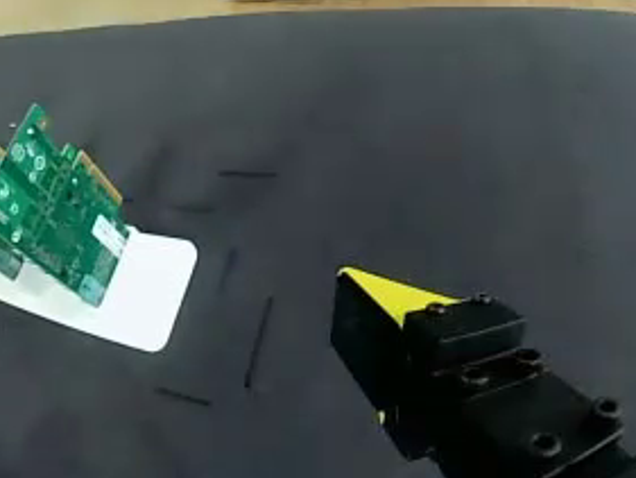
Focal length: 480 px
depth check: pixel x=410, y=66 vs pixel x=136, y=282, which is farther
Pixel x=410, y=66 is farther.

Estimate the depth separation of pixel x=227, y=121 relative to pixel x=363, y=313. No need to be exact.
About 10 inches further away.

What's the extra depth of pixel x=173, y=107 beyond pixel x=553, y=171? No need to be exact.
Close to 3 inches.

